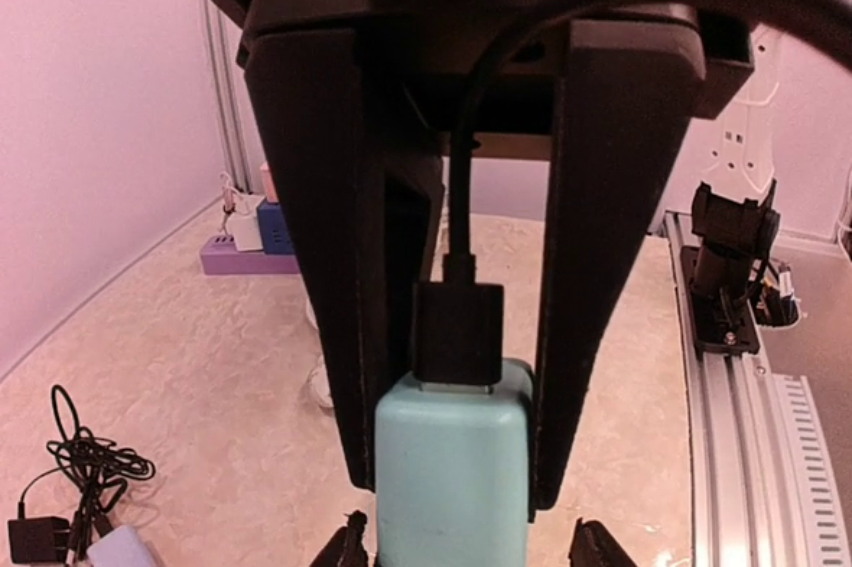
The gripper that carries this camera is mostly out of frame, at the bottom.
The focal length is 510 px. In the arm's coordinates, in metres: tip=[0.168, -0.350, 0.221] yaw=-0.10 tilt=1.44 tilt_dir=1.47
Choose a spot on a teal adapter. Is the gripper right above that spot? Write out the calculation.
Teal adapter: pixel (451, 443)
Spot straight below the gripper: (469, 546)
Offset right in the picture ≈ -0.002 m
Offset up in the picture ≈ 0.000 m
Picture right, in the arm's axes = (cos(yaw), sin(yaw)) = (cos(-0.10), sin(-0.10)) = (0.995, -0.100)
Picture up, in the arm's axes = (-sin(yaw), cos(yaw)) = (0.100, 0.995)
Move = offset right * picture right + offset up * picture up = -0.002 * (0.995, -0.100) + 0.000 * (0.100, 0.995) = (-0.002, 0.000) m
New position = tip + move = (0.168, -0.350) + (-0.002, 0.000) = (0.166, -0.350) m
Length of the move = sqrt((-0.002)^2 + 0.000^2) = 0.002 m
Lined up (within 0.02 m)? 0.002 < 0.02, so yes
